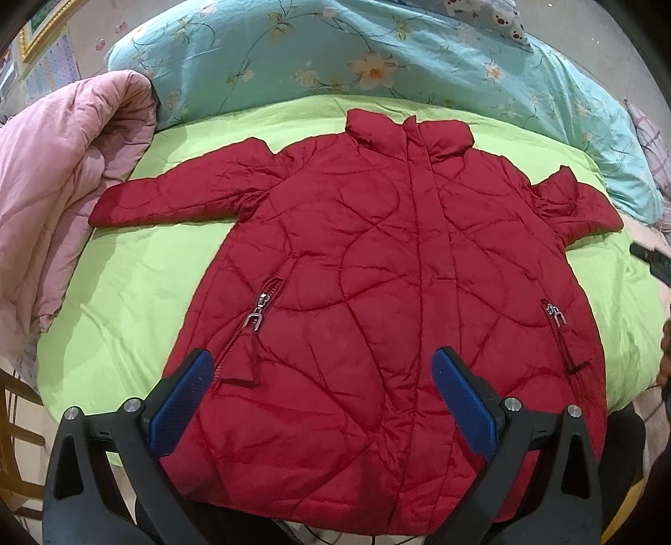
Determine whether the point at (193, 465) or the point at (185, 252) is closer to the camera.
The point at (193, 465), it seems.

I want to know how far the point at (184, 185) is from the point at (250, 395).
Straight line: 366mm.

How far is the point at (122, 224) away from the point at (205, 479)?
~456mm

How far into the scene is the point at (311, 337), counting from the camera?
Estimated at 241mm.

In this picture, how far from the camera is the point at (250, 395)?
204mm, roughly.

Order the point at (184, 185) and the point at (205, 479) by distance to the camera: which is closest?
The point at (205, 479), by the look of it.

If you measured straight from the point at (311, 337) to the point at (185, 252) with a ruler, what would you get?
Around 245mm.

